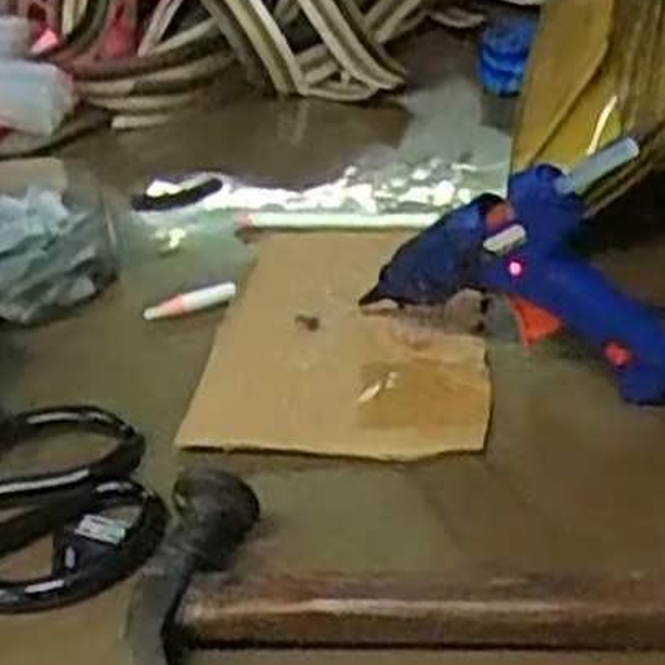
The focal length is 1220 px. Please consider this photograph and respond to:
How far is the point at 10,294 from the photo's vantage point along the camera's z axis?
60.8 centimetres

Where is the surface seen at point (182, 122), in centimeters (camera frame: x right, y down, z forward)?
(-9.1, -12.8, 76.3)

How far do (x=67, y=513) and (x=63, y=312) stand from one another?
0.488 ft

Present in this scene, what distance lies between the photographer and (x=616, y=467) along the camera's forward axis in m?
0.49

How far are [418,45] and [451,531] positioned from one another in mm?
432

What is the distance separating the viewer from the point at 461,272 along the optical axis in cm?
51.3

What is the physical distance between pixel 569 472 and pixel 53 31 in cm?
51.3

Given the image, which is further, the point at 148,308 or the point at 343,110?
the point at 343,110

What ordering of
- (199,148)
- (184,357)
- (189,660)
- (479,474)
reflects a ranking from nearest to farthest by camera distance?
(189,660) → (479,474) → (184,357) → (199,148)

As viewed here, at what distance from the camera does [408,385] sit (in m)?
0.53

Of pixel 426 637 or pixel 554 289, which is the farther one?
pixel 554 289

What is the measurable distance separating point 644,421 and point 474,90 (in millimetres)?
333

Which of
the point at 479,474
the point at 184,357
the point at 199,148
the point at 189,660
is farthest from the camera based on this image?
the point at 199,148

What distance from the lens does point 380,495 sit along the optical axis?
0.49 metres

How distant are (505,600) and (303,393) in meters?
0.16

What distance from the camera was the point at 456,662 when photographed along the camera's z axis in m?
0.41

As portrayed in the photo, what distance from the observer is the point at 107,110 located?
778 millimetres

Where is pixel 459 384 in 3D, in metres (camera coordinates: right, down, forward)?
(0.056, 0.023, 0.530)

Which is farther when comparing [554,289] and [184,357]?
[184,357]

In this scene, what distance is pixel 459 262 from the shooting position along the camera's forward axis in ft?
1.67

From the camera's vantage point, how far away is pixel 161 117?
76.7 cm

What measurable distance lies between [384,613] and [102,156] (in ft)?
1.49

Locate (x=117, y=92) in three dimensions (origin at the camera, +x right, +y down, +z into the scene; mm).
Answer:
(-132, -148, 775)
